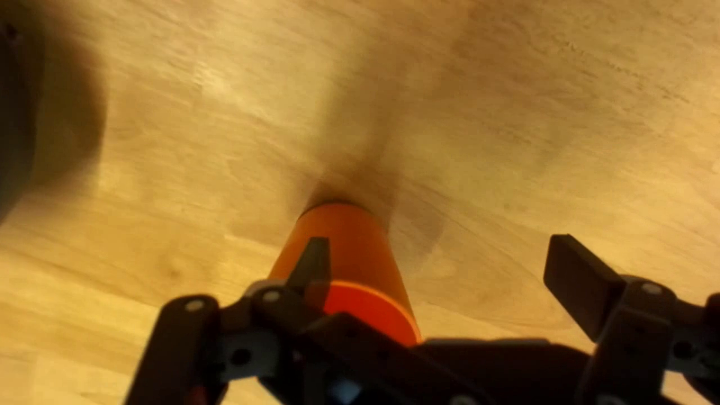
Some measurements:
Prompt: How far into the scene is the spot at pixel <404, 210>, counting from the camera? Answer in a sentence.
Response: Seen from the camera, the spot at pixel <404, 210> lies at a depth of 24.1 cm.

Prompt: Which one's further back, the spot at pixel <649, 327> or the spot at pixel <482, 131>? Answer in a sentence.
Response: For the spot at pixel <649, 327> versus the spot at pixel <482, 131>, the deeper object is the spot at pixel <482, 131>.

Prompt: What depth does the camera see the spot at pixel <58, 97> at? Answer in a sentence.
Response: Looking through the camera, the spot at pixel <58, 97> is about 21.1 cm away.

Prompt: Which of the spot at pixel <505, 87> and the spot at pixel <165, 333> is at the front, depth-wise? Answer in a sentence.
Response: The spot at pixel <505, 87> and the spot at pixel <165, 333> differ in depth, and the closer of them is the spot at pixel <165, 333>.

